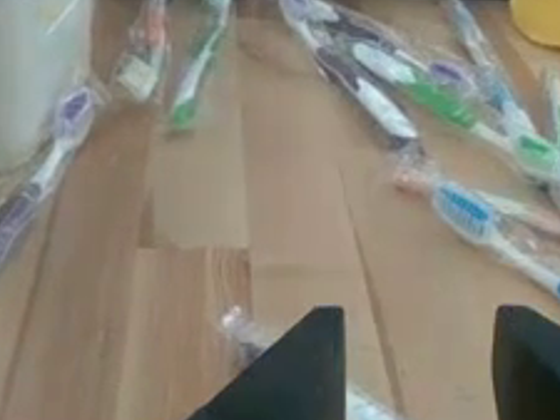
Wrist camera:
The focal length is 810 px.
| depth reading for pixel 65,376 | 26 cm |
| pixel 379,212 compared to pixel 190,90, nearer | Pixel 379,212 |
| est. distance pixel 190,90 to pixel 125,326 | 17 cm |
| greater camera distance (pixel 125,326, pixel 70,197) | Pixel 70,197 |
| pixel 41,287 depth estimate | 30 cm |
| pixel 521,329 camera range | 9 cm |
